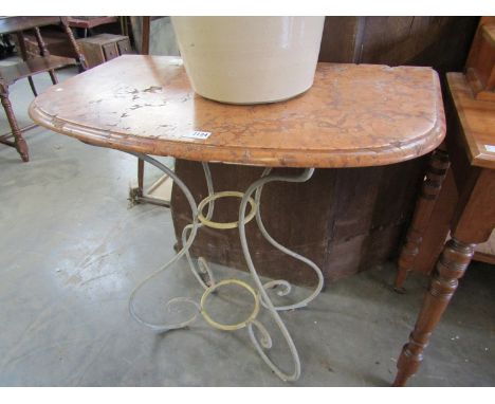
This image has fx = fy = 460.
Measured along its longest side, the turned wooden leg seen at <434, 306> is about 37 cm.
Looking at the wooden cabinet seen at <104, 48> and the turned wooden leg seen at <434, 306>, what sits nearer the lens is the turned wooden leg.
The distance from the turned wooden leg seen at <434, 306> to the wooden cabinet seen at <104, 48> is 304 cm.
